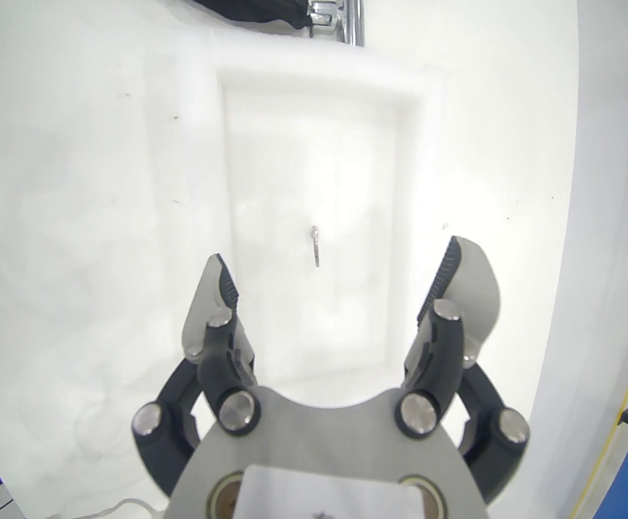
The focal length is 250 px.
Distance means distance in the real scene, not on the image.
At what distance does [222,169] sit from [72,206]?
0.322ft

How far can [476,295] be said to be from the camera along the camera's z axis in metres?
0.087

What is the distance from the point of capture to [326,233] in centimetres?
18.9

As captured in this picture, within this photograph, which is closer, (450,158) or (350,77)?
(350,77)

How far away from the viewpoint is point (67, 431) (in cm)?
17.7

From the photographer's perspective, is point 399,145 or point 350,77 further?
point 399,145

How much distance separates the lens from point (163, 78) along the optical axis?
147mm

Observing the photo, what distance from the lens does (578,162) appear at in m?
0.239

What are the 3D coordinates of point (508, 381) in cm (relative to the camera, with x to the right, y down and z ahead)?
(23.9, 15.1, 29.4)

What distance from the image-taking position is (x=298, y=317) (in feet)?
0.650

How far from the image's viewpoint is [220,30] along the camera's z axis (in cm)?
14.7

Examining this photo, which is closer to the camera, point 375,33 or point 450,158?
point 375,33

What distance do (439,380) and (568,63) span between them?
1.163 ft

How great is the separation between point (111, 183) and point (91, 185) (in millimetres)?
12

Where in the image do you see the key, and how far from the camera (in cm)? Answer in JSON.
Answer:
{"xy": [316, 244], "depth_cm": 18.7}

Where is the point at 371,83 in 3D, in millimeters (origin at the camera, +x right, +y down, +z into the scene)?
(36, -111, 147)

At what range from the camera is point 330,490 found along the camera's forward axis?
47 mm

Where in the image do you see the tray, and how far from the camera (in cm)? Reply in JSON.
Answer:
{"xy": [318, 80], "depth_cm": 14.5}

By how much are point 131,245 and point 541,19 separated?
0.410 metres
